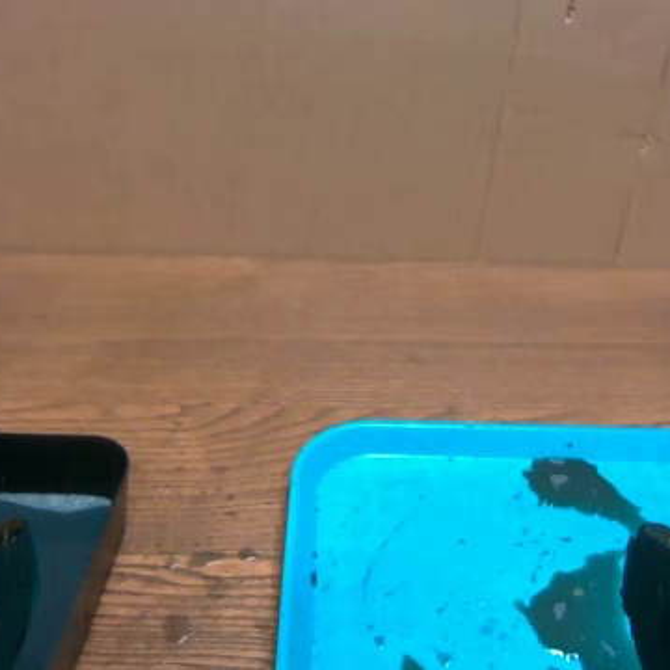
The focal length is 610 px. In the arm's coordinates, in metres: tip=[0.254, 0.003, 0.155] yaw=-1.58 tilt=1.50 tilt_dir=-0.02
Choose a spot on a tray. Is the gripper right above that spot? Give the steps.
Tray: pixel (438, 566)
Where the gripper would land: below the image
Error right in the image ≈ 0.059 m
Error up in the image ≈ 0.130 m
Image right, in the arm's axes = (cos(yaw), sin(yaw)) = (cos(-1.58), sin(-1.58)) = (-0.009, -1.000)
Image up, in the arm's axes = (-sin(yaw), cos(yaw)) = (1.000, -0.009)
Move = error right * image right + error up * image up = 0.059 * (-0.009, -1.000) + 0.130 * (1.000, -0.009) = (0.129, -0.060) m
Goal = tip + move = (0.254, 0.003) + (0.129, -0.060) = (0.383, -0.057) m
Length of the move = sqrt(0.129^2 + (-0.060)^2) = 0.142 m
Lined up (within 0.02 m)? 0.142 >= 0.02, so no
